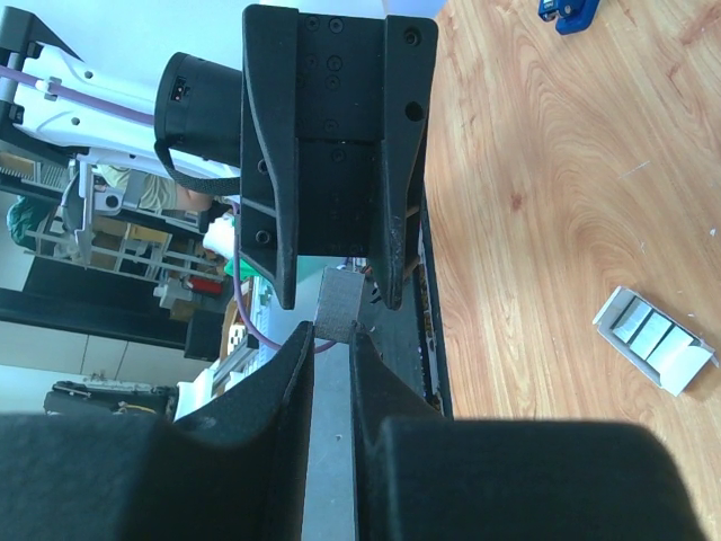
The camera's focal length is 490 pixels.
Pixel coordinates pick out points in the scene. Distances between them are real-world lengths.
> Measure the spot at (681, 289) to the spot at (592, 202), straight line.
About 0.093 metres.
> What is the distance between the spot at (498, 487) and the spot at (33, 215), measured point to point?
About 5.174 metres.
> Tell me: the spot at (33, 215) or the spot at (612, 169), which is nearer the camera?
The spot at (612, 169).
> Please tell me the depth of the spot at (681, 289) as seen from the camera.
About 0.279 metres.
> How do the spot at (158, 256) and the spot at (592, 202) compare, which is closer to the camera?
The spot at (592, 202).
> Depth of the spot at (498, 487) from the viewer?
About 0.031 metres.
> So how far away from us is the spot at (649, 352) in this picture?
About 0.279 metres.
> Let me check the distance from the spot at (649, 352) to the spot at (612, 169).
About 0.132 metres.
